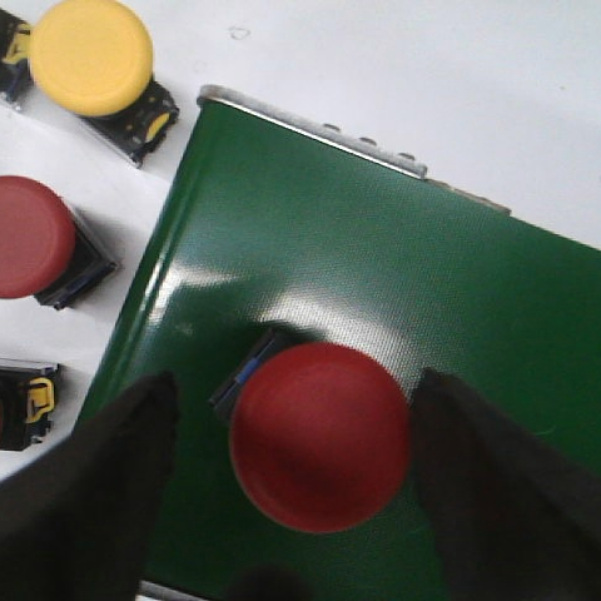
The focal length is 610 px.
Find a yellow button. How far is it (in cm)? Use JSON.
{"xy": [90, 53], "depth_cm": 19.4}
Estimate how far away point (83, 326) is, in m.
0.261
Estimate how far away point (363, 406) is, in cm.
11.5
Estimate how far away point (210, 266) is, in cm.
20.0
